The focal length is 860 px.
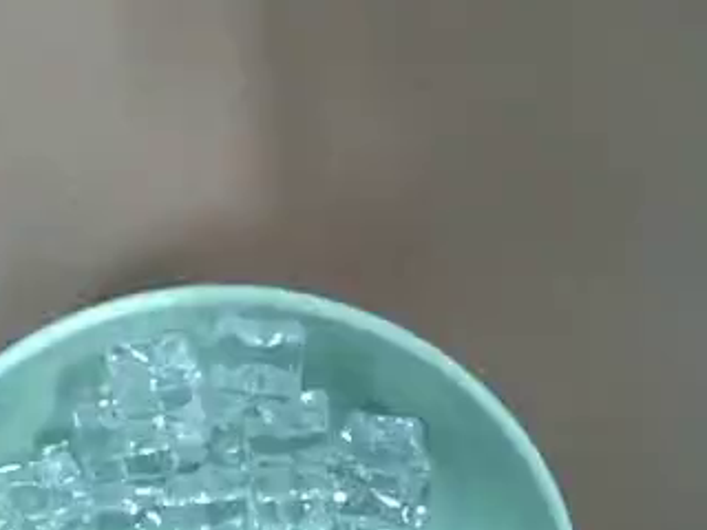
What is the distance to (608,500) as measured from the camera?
219 millimetres

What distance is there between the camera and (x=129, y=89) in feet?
0.632

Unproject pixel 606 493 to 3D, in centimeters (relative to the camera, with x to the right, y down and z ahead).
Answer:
(6.3, 5.8, 21.8)

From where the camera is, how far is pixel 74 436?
167mm

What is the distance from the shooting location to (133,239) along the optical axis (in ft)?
0.641

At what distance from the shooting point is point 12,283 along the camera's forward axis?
19.2 centimetres

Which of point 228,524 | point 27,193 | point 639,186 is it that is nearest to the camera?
point 228,524

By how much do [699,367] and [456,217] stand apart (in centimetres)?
7.2

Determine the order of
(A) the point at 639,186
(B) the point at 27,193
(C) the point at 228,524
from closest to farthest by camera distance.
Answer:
(C) the point at 228,524 < (B) the point at 27,193 < (A) the point at 639,186

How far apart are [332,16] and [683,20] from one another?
0.263ft

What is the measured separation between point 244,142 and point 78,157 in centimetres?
3.8

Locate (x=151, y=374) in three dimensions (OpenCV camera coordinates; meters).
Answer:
(-0.041, 0.022, 0.171)

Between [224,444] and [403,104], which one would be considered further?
[403,104]

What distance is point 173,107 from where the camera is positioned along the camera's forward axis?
0.194 m

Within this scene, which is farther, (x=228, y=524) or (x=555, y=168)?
(x=555, y=168)

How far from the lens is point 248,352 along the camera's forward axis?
17.4 cm

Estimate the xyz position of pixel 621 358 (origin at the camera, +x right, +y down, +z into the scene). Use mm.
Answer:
(65, 23, 215)

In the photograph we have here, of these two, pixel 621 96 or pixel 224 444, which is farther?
pixel 621 96

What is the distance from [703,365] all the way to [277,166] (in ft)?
0.378

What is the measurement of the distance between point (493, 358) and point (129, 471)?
9.2cm

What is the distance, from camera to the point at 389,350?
0.171 m

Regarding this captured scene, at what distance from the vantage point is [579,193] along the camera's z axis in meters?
0.210
